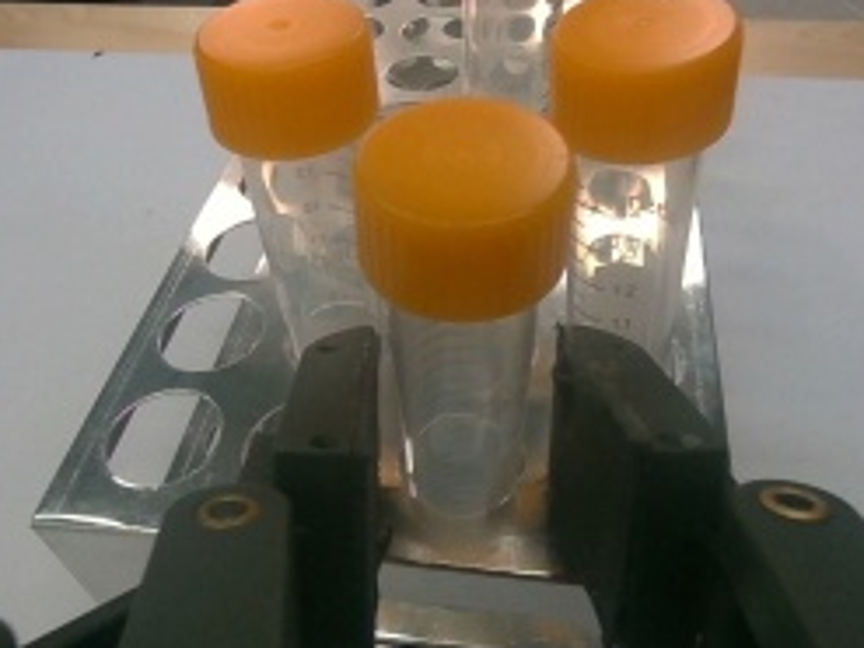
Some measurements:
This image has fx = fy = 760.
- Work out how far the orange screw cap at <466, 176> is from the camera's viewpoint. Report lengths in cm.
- About 6 centimetres from the camera.
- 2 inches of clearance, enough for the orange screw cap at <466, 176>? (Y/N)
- Y
